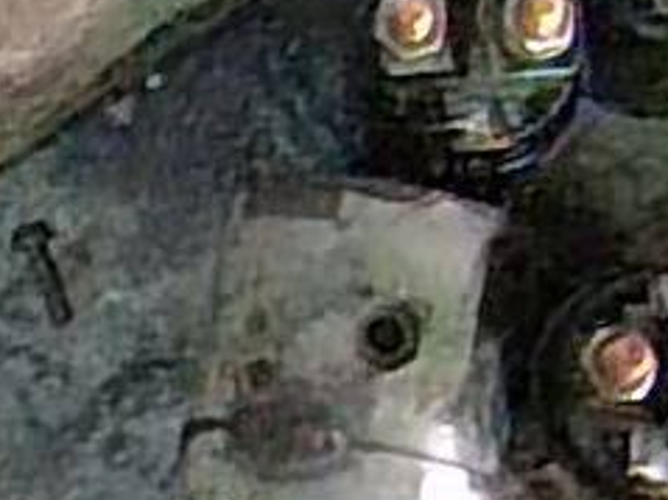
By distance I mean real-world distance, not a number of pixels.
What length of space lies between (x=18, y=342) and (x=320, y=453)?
103 mm

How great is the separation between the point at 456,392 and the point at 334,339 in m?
0.027

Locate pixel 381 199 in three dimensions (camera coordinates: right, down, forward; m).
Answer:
(0.009, -0.010, 0.375)

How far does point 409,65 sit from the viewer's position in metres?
0.372

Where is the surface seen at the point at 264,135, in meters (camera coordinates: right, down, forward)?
(-0.017, -0.027, 0.446)

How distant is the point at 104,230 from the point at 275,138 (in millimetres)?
46

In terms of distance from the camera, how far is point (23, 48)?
375mm

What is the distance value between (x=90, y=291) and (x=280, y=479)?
0.307 ft

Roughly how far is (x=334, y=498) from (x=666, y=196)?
13.2 cm

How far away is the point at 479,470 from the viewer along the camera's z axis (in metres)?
0.380

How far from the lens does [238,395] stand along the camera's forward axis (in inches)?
14.78

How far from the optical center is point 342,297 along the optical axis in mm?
371

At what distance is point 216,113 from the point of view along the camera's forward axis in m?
0.449

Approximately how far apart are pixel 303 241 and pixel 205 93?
0.087m

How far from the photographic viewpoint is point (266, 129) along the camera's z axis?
1.466 ft

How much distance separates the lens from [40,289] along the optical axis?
43.8 cm

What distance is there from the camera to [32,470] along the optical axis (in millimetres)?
429

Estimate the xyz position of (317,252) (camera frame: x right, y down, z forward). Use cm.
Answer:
(-0.3, 0.1, 37.4)
